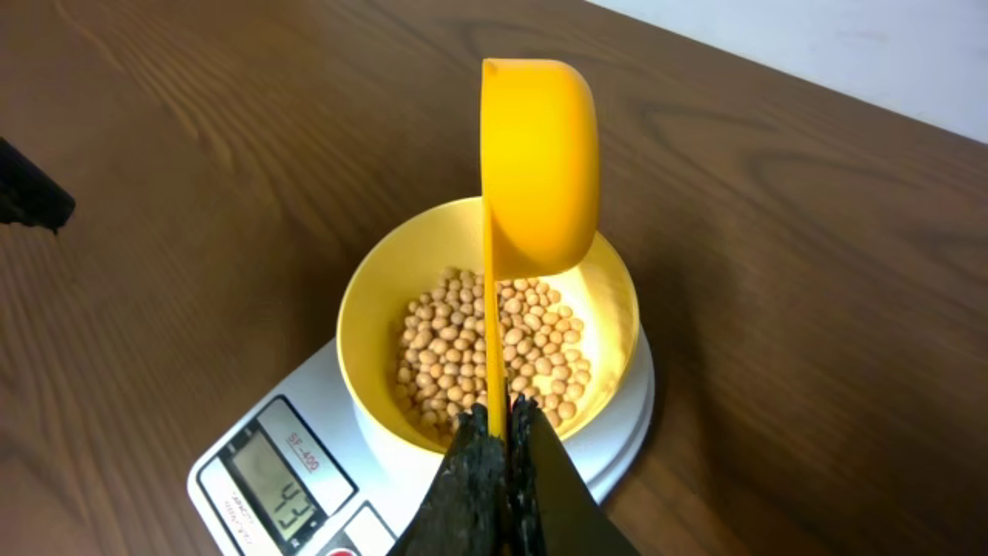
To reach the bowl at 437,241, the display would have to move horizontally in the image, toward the right.
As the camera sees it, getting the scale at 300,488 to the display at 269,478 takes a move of 1.7 centimetres to the left, 0.3 centimetres up and 0.5 centimetres forward.
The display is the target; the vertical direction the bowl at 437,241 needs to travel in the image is down.
